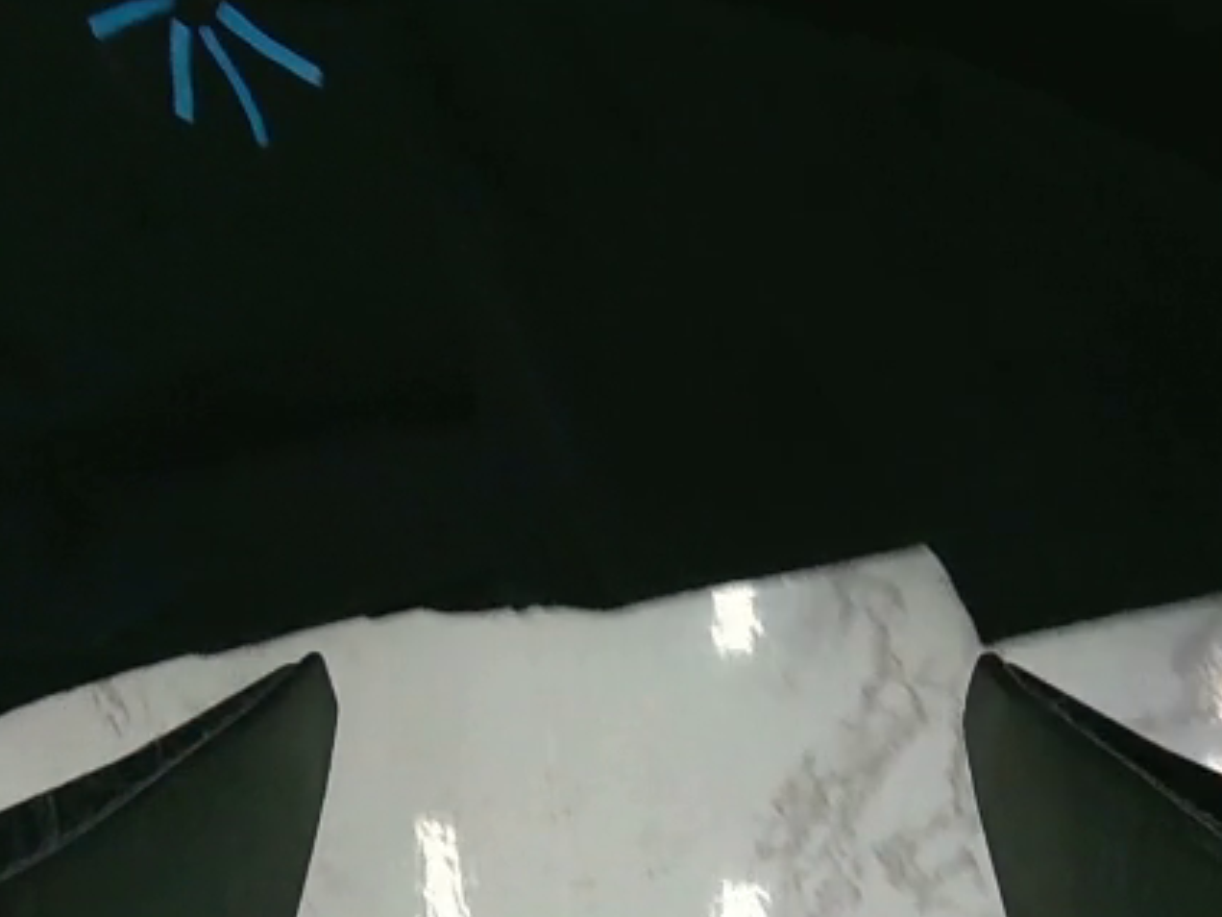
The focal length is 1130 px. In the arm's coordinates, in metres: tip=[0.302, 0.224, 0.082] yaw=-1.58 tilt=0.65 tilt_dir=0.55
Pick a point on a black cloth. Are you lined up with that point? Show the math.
Black cloth: pixel (1079, 217)
Spot straight below the gripper: (786, 538)
Error right in the picture: about 0.045 m
Error up in the picture: about 0.058 m
Picture right, in the arm's axes = (cos(yaw), sin(yaw)) = (cos(-1.58), sin(-1.58)) = (-0.009, -1.000)
Picture up, in the arm's axes = (-sin(yaw), cos(yaw)) = (1.000, -0.009)
Move = error right * picture right + error up * picture up = 0.045 * (-0.009, -1.000) + 0.058 * (1.000, -0.009) = (0.058, -0.046) m
Goal = tip + move = (0.302, 0.224) + (0.058, -0.046) = (0.360, 0.178) m
Length of the move = sqrt(0.058^2 + (-0.046)^2) = 0.074 m
Lined up (within 0.02 m)? 0.074 >= 0.02, so no
